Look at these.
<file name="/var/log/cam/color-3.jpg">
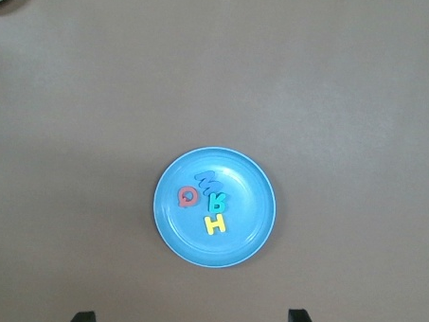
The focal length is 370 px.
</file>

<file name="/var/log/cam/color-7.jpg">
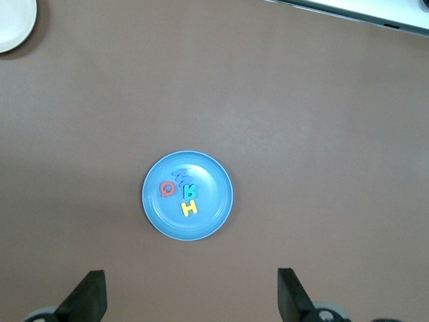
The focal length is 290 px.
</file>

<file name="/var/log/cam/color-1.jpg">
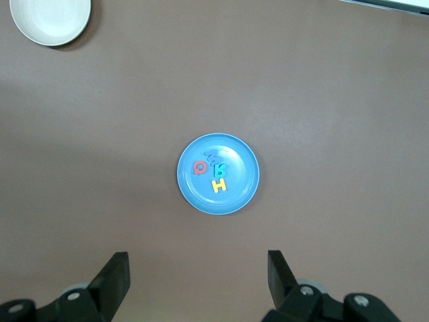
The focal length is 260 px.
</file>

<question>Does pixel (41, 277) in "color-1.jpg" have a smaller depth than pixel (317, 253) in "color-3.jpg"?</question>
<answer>No</answer>
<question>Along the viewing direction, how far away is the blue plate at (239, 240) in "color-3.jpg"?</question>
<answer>60.2 centimetres</answer>
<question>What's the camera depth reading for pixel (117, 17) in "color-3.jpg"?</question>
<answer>61.4 centimetres</answer>
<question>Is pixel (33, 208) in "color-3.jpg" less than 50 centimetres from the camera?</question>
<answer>No</answer>
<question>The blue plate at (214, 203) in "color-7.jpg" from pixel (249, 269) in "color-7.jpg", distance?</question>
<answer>17.7 centimetres</answer>
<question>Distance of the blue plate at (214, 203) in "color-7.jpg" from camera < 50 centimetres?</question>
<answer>No</answer>
